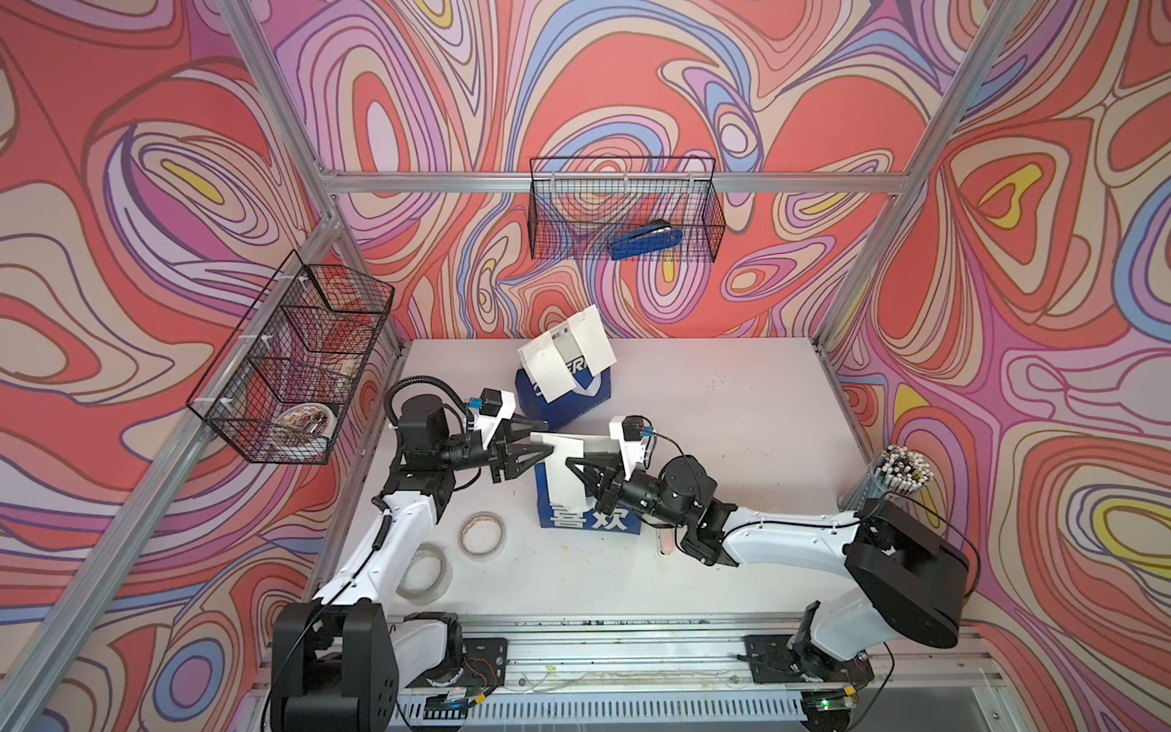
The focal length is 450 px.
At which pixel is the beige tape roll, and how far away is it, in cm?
(482, 535), 89.0 cm
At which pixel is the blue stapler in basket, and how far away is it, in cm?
(658, 234), 90.3 cm
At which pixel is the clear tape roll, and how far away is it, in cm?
(427, 575), 83.5 cm
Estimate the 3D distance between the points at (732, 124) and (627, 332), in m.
0.555
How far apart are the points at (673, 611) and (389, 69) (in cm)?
108.1
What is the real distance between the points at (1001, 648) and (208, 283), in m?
1.373
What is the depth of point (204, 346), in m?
0.648
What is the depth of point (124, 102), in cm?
53.7
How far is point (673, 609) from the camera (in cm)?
80.6
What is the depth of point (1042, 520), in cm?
65.7
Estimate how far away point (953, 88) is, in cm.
78.3
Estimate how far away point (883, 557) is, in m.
0.449
